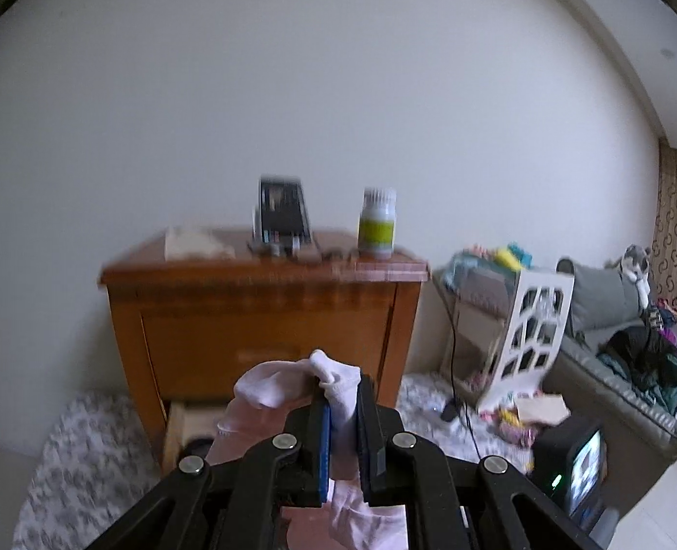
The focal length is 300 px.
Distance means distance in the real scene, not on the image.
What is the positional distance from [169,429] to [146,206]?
53.9 centimetres

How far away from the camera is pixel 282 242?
1.338 ft

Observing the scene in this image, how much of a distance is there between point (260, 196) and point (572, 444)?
1.616 feet

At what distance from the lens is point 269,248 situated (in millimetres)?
408

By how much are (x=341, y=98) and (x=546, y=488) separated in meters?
0.855

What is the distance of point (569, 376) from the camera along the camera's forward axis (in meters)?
0.793

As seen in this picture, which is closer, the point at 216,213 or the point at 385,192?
the point at 385,192

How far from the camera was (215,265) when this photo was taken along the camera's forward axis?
346 mm

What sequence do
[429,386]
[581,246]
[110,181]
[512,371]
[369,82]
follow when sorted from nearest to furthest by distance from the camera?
[110,181]
[369,82]
[512,371]
[429,386]
[581,246]

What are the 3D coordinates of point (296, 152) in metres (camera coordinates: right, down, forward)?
(-0.106, -0.316, 0.717)

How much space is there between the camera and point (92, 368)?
2.163 feet

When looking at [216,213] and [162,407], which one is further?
[216,213]

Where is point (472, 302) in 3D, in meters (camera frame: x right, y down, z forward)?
(0.439, 0.083, 0.908)

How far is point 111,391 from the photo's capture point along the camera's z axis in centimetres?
68.6

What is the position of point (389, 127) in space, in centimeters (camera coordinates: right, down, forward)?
(14.2, -42.2, 76.5)

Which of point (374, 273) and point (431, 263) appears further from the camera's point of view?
point (431, 263)

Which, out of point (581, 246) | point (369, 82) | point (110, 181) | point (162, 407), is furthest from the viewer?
point (581, 246)

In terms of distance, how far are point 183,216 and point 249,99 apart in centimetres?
34.0

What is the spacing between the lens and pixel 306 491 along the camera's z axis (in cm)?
5.5

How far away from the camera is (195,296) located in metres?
0.365

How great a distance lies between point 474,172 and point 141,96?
1.014 meters

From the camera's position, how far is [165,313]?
359 mm

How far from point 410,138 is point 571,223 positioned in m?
0.967
